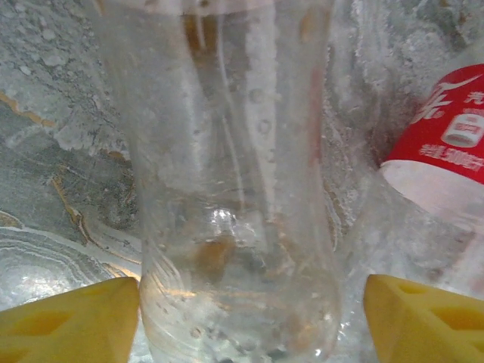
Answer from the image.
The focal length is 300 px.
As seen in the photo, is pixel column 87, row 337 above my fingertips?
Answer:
No
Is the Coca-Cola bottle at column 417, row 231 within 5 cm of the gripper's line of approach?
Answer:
No
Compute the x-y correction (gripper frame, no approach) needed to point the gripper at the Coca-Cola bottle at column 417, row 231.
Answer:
9.4 cm to the right; 2.4 cm down
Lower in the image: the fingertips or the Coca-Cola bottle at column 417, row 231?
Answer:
The fingertips
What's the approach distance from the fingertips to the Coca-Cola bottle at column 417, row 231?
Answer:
6.9 cm
